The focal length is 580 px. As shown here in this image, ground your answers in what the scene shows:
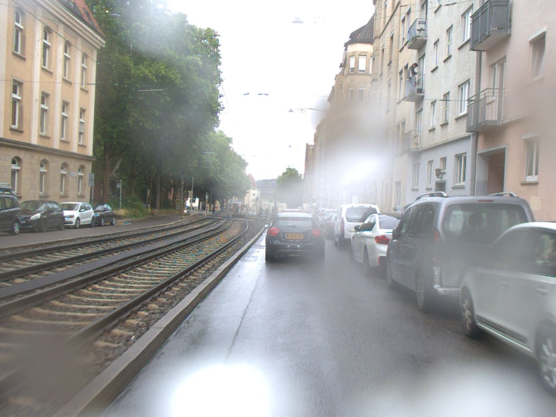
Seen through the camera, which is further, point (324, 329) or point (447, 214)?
point (447, 214)

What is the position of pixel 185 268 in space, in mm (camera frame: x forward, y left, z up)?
(15171, 2377, -1471)

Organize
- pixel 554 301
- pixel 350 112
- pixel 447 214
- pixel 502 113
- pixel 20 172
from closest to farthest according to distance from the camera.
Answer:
1. pixel 554 301
2. pixel 447 214
3. pixel 502 113
4. pixel 20 172
5. pixel 350 112

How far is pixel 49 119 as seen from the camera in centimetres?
4016

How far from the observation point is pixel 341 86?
257 feet

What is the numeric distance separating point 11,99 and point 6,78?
1506 mm

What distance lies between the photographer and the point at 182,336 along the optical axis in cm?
699

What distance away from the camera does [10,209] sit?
2474 cm

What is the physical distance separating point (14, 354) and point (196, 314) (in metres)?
2.83

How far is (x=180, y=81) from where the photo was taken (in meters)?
52.2

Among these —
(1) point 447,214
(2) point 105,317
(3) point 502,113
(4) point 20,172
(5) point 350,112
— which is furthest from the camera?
(5) point 350,112

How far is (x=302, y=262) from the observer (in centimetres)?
1678

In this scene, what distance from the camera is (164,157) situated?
73072 millimetres

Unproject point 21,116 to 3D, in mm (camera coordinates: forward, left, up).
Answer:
(36157, 15608, 5329)

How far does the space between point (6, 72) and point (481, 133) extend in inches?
1050

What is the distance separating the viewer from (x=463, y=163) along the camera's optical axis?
2325 cm

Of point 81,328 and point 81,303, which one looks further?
point 81,303

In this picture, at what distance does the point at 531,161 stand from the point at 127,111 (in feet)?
151

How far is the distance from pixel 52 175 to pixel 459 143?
2861cm

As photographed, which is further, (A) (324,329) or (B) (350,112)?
(B) (350,112)

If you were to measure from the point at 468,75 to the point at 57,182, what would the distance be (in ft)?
97.7

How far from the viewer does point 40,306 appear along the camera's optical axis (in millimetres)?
9000

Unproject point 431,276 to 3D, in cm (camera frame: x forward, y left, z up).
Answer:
(867, -230, -96)
